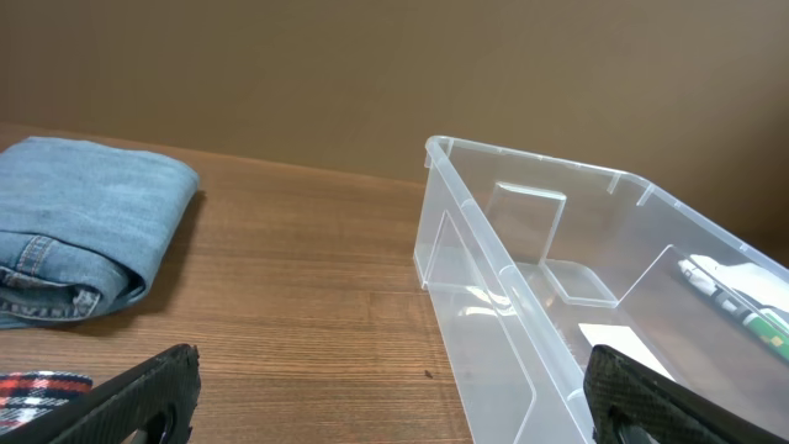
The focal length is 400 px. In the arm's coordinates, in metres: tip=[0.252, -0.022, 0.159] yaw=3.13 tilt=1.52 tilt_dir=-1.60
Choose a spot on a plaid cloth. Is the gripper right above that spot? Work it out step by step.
Plaid cloth: pixel (37, 390)
Going straight down, the gripper lands: below the image
Offset right in the image: about -0.148 m
Offset up in the image: about 0.061 m
Image right, in the arm's axes = (cos(yaw), sin(yaw)) = (cos(3.13), sin(3.13)) = (-1.000, 0.012)
Image up, in the arm's axes = (-sin(yaw), cos(yaw)) = (-0.012, -1.000)
Move = offset right * image right + offset up * image up = -0.148 * (-1.000, 0.012) + 0.061 * (-0.012, -1.000) = (0.147, -0.063) m
New position = tip + move = (0.252, -0.022) + (0.147, -0.063) = (0.399, -0.085) m
Distance to move = sqrt(0.147^2 + (-0.063)^2) = 0.160 m
Lined up (within 0.02 m)? 0.160 >= 0.02, so no
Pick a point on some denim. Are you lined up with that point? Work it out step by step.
Denim: pixel (94, 197)
Going straight down, the gripper lands: below the image
Offset right in the image: about -0.235 m
Offset up in the image: about 0.240 m
Image right, in the arm's axes = (cos(yaw), sin(yaw)) = (cos(3.13), sin(3.13)) = (-1.000, 0.012)
Image up, in the arm's axes = (-sin(yaw), cos(yaw)) = (-0.012, -1.000)
Move = offset right * image right + offset up * image up = -0.235 * (-1.000, 0.012) + 0.240 * (-0.012, -1.000) = (0.232, -0.243) m
New position = tip + move = (0.252, -0.022) + (0.232, -0.243) = (0.484, -0.265) m
Distance to move = sqrt(0.232^2 + (-0.243)^2) = 0.336 m
Lined up (within 0.02 m)? 0.336 >= 0.02, so no
